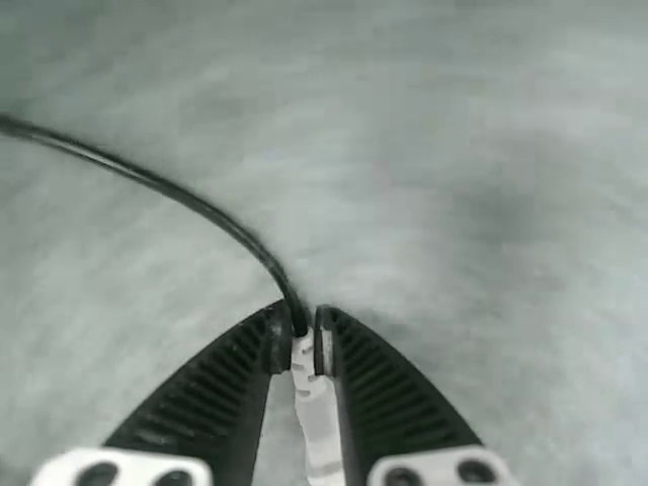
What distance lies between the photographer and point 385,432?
8.5cm

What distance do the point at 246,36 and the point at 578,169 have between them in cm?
7.9

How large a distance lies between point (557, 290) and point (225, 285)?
87 mm

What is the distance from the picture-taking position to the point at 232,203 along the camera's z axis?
0.359 feet

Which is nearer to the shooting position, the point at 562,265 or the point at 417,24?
the point at 417,24

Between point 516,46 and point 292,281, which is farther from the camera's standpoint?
point 292,281

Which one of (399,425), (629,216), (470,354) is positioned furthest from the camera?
(470,354)

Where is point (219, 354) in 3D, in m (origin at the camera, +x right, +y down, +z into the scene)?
(-0.025, 0.025, 0.101)

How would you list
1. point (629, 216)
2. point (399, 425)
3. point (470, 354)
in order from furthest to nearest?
point (470, 354), point (629, 216), point (399, 425)

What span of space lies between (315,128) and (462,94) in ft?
0.106

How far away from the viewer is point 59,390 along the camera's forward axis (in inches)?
5.36

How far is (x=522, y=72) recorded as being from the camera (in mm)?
95

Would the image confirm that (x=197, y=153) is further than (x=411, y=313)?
No

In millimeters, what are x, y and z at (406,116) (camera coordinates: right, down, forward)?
(16, -28, 100)

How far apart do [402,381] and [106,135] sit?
8.4 centimetres

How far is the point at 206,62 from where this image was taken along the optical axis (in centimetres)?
9.5

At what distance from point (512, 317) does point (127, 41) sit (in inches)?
4.49

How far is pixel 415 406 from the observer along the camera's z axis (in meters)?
0.091

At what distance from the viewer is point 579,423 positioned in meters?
0.143

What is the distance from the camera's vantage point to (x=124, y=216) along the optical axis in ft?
0.365

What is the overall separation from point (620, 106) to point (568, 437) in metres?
0.104

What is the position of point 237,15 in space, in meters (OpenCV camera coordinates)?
(-0.019, -0.045, 0.091)

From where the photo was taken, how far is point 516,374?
13.4cm
